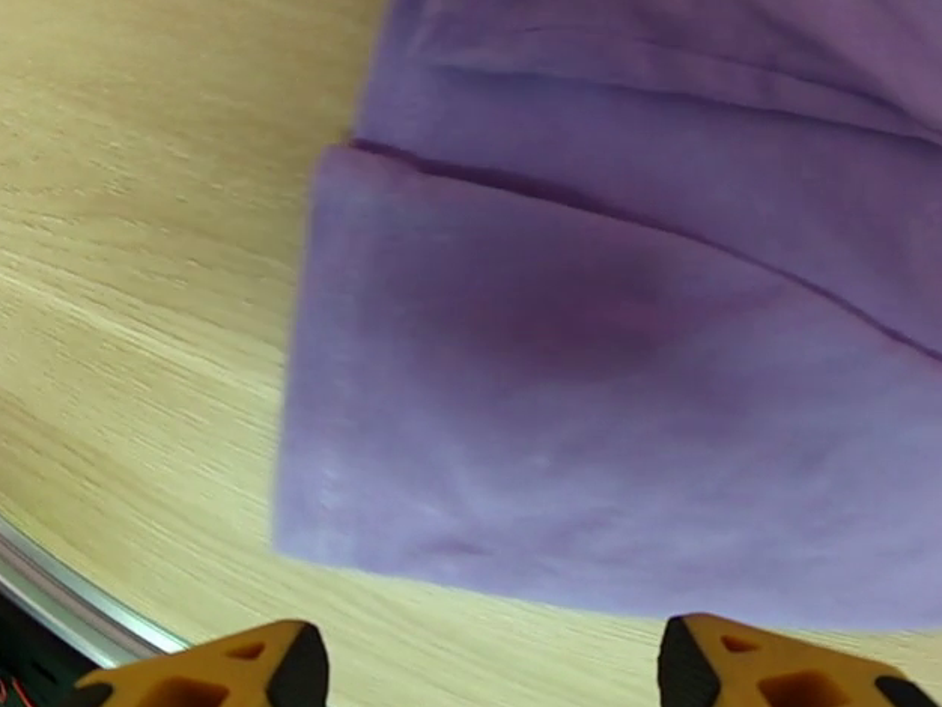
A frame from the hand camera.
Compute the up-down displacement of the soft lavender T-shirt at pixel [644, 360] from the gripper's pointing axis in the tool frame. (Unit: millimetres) You need 11 mm up.
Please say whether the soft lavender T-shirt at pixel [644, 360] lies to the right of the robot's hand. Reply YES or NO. YES
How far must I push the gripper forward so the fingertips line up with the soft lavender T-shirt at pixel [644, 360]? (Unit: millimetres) About 74 mm, forward only.
